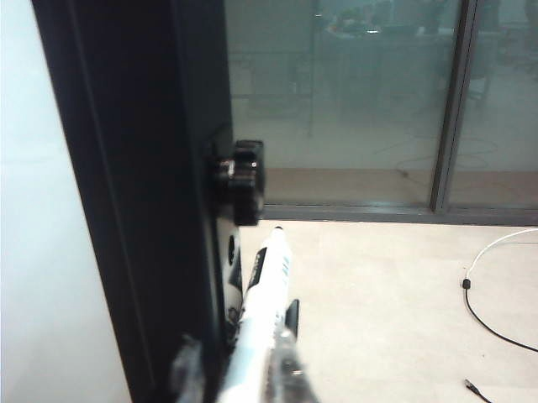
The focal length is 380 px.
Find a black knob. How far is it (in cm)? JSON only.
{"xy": [241, 174], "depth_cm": 9.3}
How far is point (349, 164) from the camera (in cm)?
177.6
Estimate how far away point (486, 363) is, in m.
1.117
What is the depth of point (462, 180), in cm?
176.8
